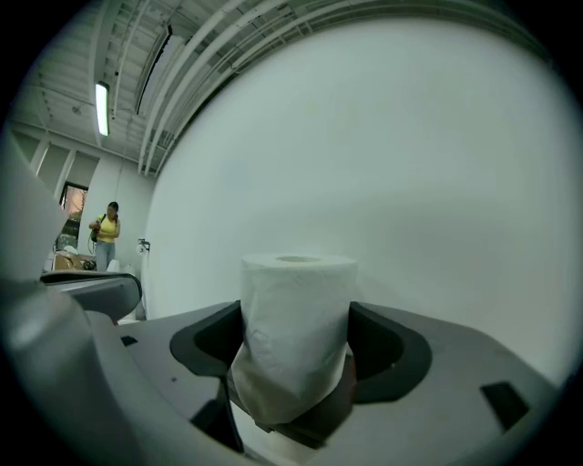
<question>Length of the straight line joining the surface at (382, 262) and the surface at (390, 239) in mm?</question>
<answer>27 mm</answer>
<question>Give me the range from the camera to the surface at (390, 239). Use mm.</question>
<answer>133 mm</answer>
<question>Where along the depth axis is the surface at (387, 252), counting from the camera in mm?</question>
<answer>133 mm</answer>
<question>How far off is the surface at (382, 262) from whoever took this picture in mm?</question>
<answer>134 mm</answer>
